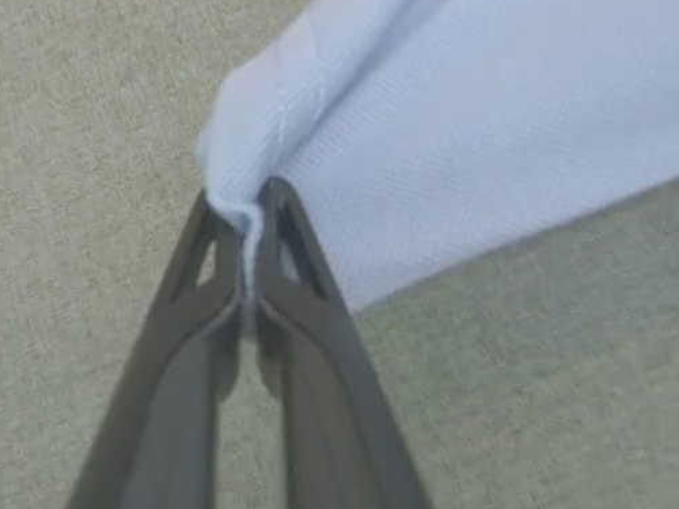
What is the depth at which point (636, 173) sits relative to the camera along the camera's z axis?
0.567 feet

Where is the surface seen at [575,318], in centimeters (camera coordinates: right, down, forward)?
(5.7, 1.5, 18.0)

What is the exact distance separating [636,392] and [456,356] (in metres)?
0.04

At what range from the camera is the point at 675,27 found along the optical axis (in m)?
0.16

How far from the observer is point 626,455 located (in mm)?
175

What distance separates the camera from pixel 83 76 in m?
0.21

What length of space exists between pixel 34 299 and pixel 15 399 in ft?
0.10

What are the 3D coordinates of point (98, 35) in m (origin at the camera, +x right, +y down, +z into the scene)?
(-0.084, -0.077, 0.216)

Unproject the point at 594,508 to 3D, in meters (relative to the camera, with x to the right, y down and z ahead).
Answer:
(0.058, 0.058, 0.175)

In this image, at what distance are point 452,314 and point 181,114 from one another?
101mm

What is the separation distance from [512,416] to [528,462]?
11 millimetres

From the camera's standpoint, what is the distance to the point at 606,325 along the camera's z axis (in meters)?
0.18

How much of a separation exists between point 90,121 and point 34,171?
0.03 meters

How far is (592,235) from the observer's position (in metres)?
0.18

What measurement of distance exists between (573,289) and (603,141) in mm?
39

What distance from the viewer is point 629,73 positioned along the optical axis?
0.526 feet

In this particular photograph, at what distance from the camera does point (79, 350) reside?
0.650 ft

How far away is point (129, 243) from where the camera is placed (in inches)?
7.89
